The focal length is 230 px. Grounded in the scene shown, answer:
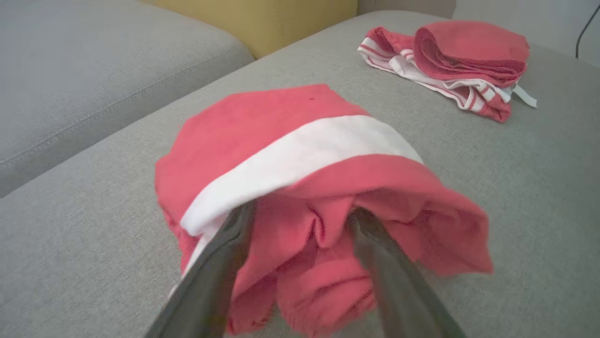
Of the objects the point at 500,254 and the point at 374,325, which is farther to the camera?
the point at 500,254

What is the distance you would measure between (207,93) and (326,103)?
232mm

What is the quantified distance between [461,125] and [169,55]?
506mm

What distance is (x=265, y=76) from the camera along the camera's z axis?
0.311 m

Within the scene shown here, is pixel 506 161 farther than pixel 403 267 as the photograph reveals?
Yes

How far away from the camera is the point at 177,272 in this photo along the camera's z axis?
0.491 ft

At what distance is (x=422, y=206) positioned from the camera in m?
0.092

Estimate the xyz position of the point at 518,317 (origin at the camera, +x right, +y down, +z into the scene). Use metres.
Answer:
(0.137, 0.087, 0.135)

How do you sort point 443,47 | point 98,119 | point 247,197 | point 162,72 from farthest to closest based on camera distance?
point 162,72 → point 98,119 → point 443,47 → point 247,197

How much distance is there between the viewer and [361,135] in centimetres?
10.3

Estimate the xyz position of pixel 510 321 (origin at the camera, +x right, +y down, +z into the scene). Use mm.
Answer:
(130, 88, 134)

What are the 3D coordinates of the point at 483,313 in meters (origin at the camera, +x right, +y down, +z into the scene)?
(0.113, 0.083, 0.135)

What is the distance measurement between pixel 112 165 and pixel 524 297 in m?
0.356

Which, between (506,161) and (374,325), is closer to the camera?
(374,325)

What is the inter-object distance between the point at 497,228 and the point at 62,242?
33.2 centimetres

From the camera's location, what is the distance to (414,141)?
20.9 centimetres

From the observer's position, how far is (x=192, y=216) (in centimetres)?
9.8

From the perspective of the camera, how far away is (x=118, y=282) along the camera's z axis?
148 mm

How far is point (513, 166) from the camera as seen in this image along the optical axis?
0.651 ft

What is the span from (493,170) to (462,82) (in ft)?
0.337

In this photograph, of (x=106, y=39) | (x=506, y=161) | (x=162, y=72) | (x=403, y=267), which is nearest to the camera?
(x=403, y=267)

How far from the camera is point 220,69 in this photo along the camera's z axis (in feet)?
1.567
